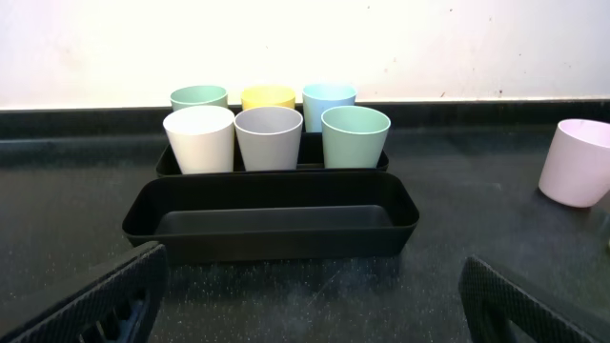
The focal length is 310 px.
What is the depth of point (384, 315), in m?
0.243
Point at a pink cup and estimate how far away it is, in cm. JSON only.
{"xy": [577, 162], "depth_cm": 33.3}
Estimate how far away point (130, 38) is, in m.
0.450
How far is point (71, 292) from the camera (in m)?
0.067
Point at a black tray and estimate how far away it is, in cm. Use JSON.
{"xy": [313, 152], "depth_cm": 41.9}
